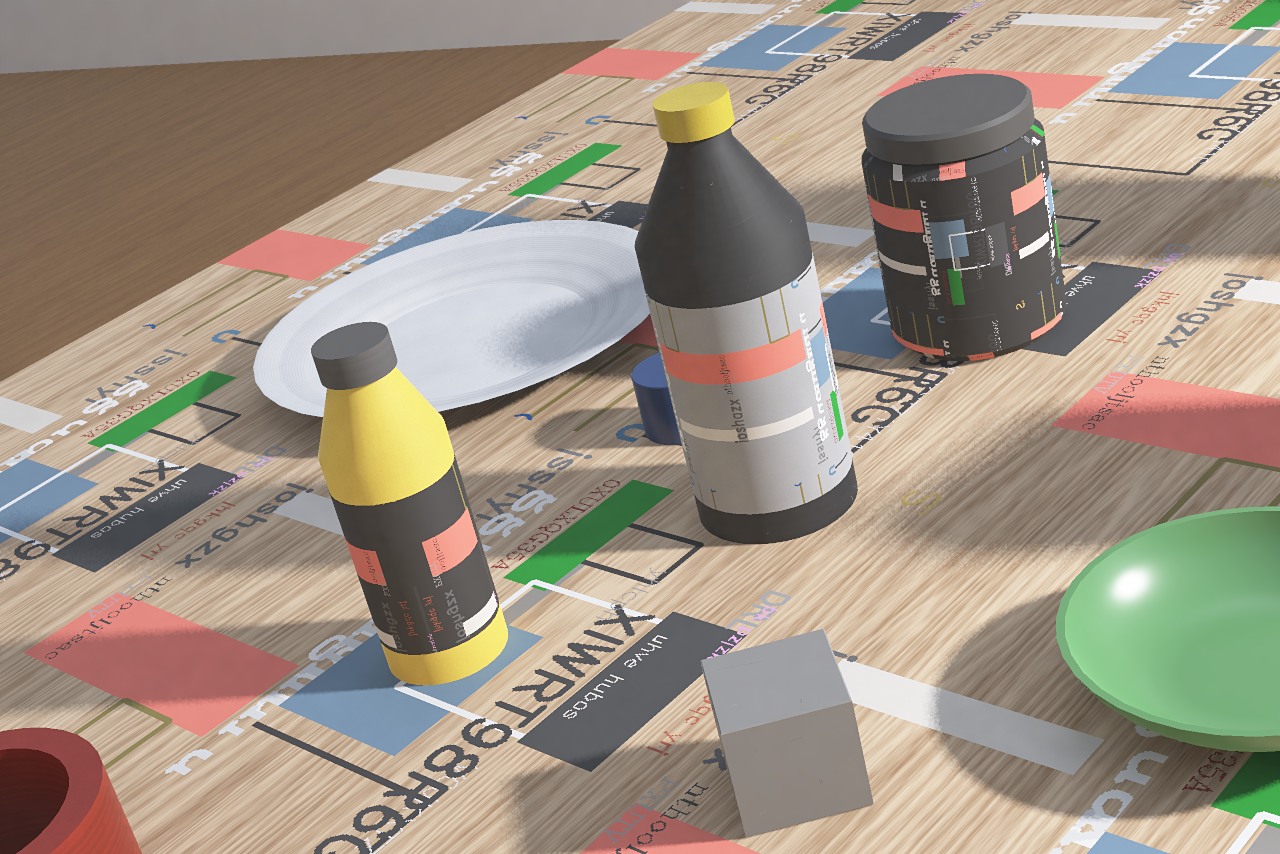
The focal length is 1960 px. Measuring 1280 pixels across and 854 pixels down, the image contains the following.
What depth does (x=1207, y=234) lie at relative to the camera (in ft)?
3.22

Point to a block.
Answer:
(787, 732)

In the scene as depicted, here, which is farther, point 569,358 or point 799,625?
point 569,358

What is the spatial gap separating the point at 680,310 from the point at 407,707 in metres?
0.19

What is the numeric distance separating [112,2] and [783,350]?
380.6cm

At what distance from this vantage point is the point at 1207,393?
84.6cm

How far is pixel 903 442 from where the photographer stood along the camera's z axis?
86.7 cm

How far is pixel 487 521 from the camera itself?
88.7 centimetres

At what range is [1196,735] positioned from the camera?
615 millimetres

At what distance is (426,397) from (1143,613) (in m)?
0.43

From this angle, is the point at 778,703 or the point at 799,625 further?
the point at 799,625

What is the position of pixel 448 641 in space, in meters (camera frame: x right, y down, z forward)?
(-0.075, 0.084, 0.771)

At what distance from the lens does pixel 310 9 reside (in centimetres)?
402.6

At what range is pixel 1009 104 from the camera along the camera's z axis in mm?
879

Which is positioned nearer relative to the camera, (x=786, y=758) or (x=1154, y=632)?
(x=786, y=758)

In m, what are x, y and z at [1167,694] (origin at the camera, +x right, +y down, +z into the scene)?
(0.180, 0.091, 0.669)

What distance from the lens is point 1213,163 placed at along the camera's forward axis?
3.464 ft

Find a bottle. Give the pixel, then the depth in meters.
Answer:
[741, 331], 0.771 meters

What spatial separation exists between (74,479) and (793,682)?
509 millimetres
